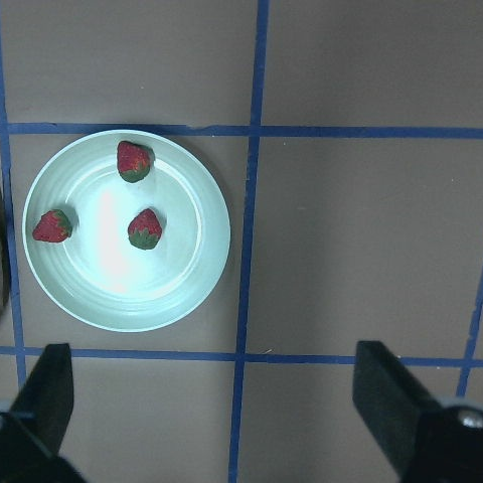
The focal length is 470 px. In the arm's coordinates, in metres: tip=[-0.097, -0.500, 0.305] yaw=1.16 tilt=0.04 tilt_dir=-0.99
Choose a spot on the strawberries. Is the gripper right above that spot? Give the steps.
Strawberries: pixel (143, 228)
Where the gripper would land: (203, 207)
Error right in the image ≈ -0.055 m
Error up in the image ≈ -0.016 m
Image right, in the arm's axes = (cos(yaw), sin(yaw)) = (cos(1.16), sin(1.16)) = (0.399, 0.917)
Image up, in the arm's axes = (-sin(yaw), cos(yaw)) = (-0.917, 0.399)
Move = error right · image right + error up · image up = -0.055 · (0.399, 0.917) + (-0.016) · (-0.917, 0.399) = (-0.007, -0.057) m
Goal = tip + move = (-0.097, -0.500) + (-0.007, -0.057) = (-0.104, -0.557) m
Length of the move = √((-0.007)² + (-0.057)²) = 0.057 m
Lined up (within 0.02 m)? 0.057 ≥ 0.02, so no
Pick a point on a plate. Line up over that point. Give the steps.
Plate: pixel (109, 277)
Where the gripper would land: (203, 207)
Error right in the image ≈ -0.095 m
Error up in the image ≈ -0.072 m
Image right, in the arm's axes = (cos(yaw), sin(yaw)) = (cos(1.16), sin(1.16)) = (0.399, 0.917)
Image up, in the arm's axes = (-sin(yaw), cos(yaw)) = (-0.917, 0.399)
Move = error right · image right + error up · image up = -0.095 · (0.399, 0.917) + (-0.072) · (-0.917, 0.399) = (0.028, -0.116) m
Goal = tip + move = (-0.097, -0.500) + (0.028, -0.116) = (-0.069, -0.616) m
Length of the move = √(0.028² + (-0.116)²) = 0.119 m
Already lined up (within 0.02 m)? 0.119 ≥ 0.02, so no
